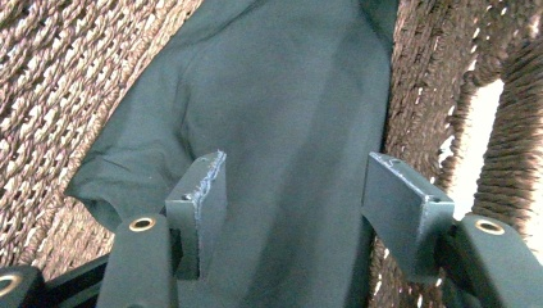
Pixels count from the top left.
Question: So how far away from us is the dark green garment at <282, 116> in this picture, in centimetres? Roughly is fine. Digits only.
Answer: 17

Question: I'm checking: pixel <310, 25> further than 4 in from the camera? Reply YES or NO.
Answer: YES.

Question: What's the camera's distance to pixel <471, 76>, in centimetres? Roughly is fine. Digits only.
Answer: 15

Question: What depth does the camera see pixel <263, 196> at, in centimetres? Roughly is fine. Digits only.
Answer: 17

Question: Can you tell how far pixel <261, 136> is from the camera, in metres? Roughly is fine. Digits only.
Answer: 0.17

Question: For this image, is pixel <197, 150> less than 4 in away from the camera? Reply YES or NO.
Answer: NO.

